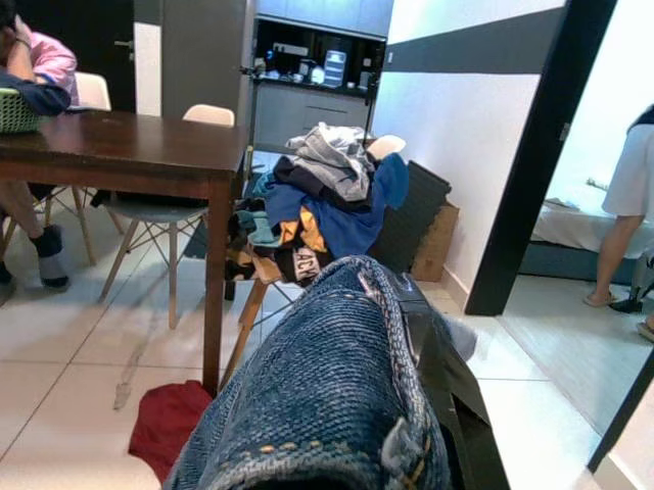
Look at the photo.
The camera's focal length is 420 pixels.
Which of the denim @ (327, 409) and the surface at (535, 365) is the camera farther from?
The surface at (535, 365).

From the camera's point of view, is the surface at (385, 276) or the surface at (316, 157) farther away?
The surface at (316, 157).

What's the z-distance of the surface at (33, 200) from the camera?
~1.366m.

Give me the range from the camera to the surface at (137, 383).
~1.145m.

